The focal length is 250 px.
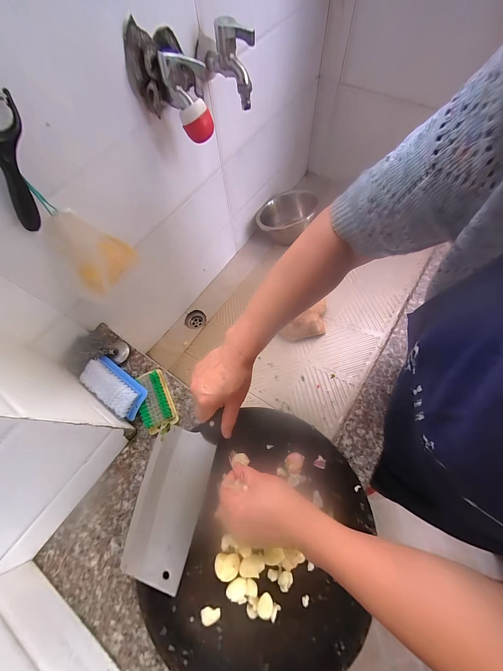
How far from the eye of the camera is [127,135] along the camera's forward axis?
396 millimetres

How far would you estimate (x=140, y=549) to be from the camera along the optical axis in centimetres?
33.0

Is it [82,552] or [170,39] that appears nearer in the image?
[170,39]

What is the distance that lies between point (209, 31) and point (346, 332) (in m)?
0.527

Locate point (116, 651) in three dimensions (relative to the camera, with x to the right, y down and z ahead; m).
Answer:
(-0.177, 0.413, 0.328)

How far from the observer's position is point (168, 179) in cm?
49.4

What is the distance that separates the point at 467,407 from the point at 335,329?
0.356 meters

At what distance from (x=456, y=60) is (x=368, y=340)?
841 millimetres

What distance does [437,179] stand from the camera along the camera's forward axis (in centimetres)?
19.7

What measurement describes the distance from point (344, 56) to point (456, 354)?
2.741 feet

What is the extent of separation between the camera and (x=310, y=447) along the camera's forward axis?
0.373 m

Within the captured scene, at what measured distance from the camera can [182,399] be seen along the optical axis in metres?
0.440

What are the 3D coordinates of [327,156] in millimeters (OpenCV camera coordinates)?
(300, -704, 986)

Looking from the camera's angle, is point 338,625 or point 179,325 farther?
point 179,325

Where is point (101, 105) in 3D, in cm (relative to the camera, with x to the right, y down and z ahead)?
(-21.3, -32.6, 35.6)

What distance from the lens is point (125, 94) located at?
13.45 inches

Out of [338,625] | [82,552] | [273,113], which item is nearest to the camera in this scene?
[338,625]

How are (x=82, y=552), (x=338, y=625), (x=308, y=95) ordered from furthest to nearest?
(x=308, y=95), (x=82, y=552), (x=338, y=625)

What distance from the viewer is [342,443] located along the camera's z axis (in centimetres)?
40.6

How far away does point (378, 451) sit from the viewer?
40.1cm

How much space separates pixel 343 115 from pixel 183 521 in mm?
1172

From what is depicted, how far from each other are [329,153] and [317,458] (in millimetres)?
1092

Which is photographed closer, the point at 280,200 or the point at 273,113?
the point at 273,113
